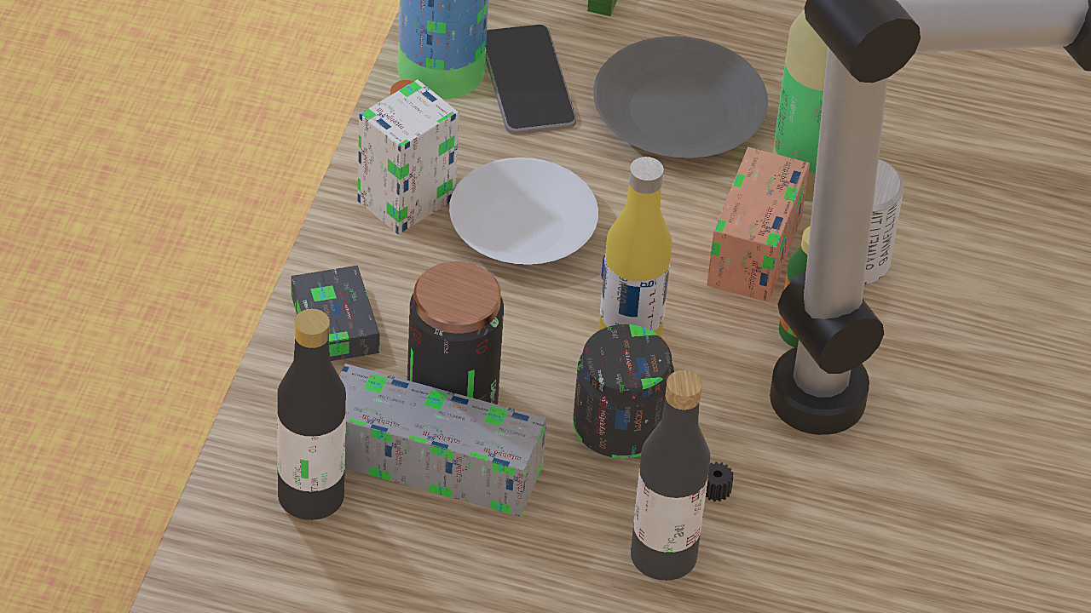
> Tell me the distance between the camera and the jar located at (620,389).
About 3.22 metres.
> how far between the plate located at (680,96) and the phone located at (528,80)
Approximately 0.15 metres.
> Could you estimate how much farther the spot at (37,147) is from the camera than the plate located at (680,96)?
Around 0.89 metres, I think.
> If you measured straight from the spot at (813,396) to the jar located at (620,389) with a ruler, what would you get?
It's about 0.20 metres.
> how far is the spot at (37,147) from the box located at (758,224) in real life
1.39 metres or so.
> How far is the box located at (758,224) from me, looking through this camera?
The camera is 3.40 metres from the box located at (758,224).
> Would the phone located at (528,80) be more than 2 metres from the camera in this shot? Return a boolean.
true
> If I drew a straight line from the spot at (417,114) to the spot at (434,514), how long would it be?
Close to 0.41 metres.
